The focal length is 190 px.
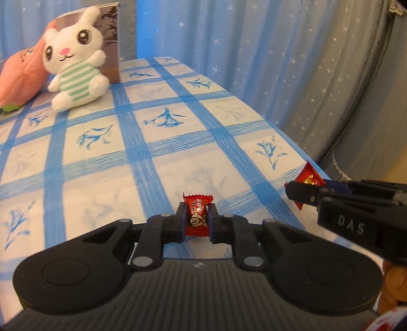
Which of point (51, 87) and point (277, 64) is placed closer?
point (51, 87)

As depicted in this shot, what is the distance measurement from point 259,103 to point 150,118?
65.2cm

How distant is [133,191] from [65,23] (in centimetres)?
36.3

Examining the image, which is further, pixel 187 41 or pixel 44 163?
pixel 187 41

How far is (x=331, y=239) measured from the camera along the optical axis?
172 millimetres

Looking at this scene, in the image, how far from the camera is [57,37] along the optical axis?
0.689 ft

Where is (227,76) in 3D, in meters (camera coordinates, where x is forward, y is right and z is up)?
(0.645, 0.108, 0.309)

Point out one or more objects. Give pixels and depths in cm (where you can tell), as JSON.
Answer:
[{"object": "pink plush", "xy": [21, 76]}, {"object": "bench", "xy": [157, 158], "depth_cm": 23.0}, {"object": "plush rabbit", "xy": [76, 58], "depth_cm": 23.7}, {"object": "red candy", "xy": [197, 216], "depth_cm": 14.2}]

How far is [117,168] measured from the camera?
8.31 inches

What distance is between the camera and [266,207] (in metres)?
0.20

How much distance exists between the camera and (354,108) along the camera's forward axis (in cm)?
77.1

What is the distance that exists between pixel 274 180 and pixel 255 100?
2.128ft

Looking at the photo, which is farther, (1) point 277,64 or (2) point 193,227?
(1) point 277,64

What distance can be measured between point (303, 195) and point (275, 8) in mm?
686

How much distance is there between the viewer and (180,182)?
210 millimetres

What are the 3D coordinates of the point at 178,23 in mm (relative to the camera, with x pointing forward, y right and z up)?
(498, -65, 444)

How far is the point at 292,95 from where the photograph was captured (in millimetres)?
799

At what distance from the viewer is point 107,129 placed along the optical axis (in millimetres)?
257
